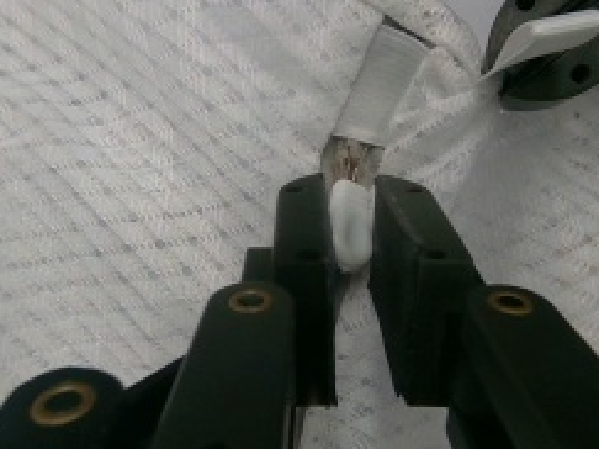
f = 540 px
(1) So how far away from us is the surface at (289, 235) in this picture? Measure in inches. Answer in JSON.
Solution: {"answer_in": 3.5}
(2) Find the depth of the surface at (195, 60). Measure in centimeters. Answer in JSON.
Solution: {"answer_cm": 15.0}
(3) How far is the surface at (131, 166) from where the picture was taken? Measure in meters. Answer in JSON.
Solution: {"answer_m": 0.152}
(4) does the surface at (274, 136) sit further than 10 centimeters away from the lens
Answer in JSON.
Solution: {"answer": true}
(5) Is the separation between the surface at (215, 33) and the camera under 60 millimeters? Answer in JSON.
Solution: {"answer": false}
